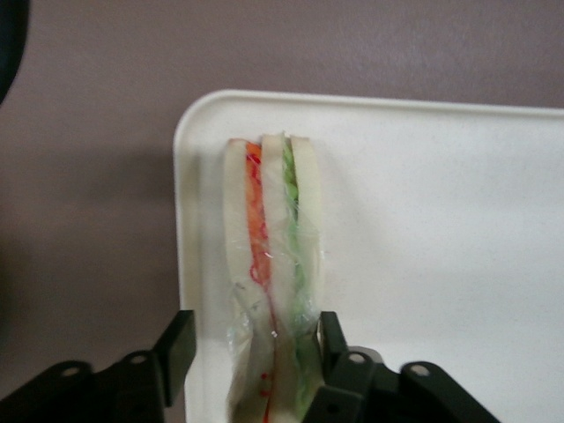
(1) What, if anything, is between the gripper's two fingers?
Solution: The lower part of the sandwich
(2) What's the distance from my viewpoint to the surface at (426,287) in mm? Roughly is fine.
Solution: 228
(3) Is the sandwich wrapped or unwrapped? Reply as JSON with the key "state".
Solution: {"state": "wrapped"}
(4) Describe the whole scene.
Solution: A sandwich with red and green fillings, in clear plastic, lies near the left side of a white tray with rounded corners. The tray rests on a plain brownish-grey surface. Two black gripper fingers reach in from the bottom of the view, on either side of the sandwich.
